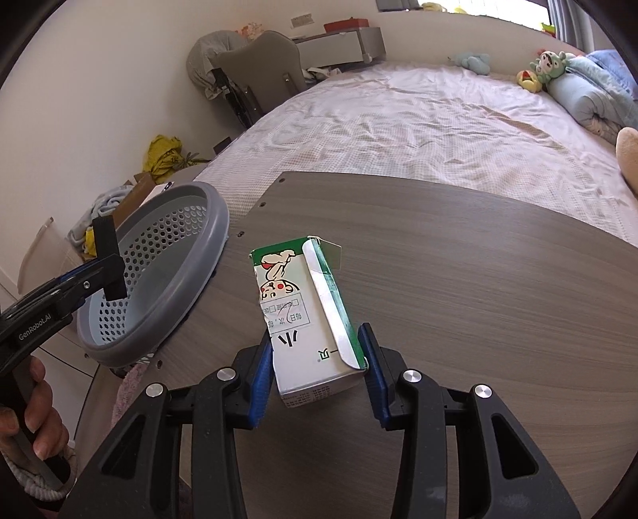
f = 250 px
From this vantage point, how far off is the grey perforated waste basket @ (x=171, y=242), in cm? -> 36.9 centimeters.
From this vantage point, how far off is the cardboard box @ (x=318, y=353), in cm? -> 9.7 centimeters.
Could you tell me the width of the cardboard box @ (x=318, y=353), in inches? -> 1.4 inches.
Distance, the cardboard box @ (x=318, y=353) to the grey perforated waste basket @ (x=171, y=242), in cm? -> 38.2 centimeters.
